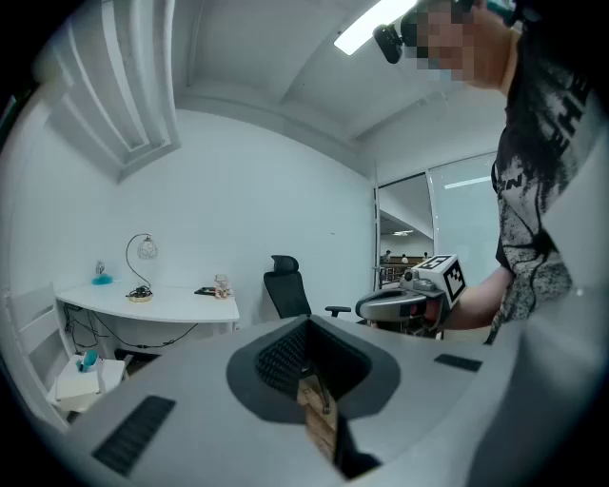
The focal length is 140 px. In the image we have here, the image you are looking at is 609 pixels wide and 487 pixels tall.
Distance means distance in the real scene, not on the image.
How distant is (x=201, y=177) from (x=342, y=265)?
1814 millimetres

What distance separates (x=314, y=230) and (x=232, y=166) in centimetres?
106.4

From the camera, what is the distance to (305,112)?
1723 mm

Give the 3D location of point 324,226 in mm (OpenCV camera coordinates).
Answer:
(240, -199, 1688)

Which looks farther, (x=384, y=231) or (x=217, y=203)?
(x=384, y=231)

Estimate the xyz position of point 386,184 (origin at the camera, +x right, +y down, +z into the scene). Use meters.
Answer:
(1.309, -0.953, 2.019)

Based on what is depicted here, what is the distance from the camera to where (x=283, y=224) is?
141.7 cm

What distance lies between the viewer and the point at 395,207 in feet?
6.706

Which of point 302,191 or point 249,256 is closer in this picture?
point 249,256

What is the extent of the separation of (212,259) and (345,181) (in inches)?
74.41

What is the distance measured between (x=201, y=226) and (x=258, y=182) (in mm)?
665

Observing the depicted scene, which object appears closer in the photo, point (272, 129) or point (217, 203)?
point (217, 203)

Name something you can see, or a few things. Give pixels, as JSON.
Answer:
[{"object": "lamp", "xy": [147, 249]}]

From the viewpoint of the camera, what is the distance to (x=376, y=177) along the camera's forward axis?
213.6 cm

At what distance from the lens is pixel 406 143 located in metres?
1.595

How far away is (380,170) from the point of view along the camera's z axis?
2072 millimetres

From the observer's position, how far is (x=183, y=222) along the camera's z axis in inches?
37.86

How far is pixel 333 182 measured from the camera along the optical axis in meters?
1.787
